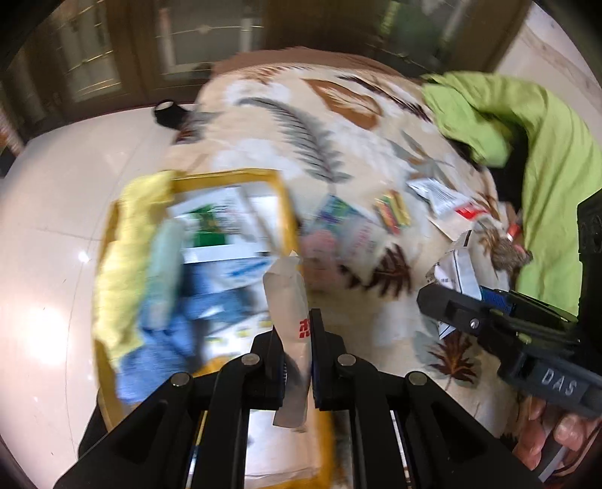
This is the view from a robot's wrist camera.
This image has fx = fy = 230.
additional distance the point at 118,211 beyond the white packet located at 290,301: 10.7 cm
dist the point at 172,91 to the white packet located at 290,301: 129.5 cm
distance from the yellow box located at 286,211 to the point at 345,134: 19.1 cm
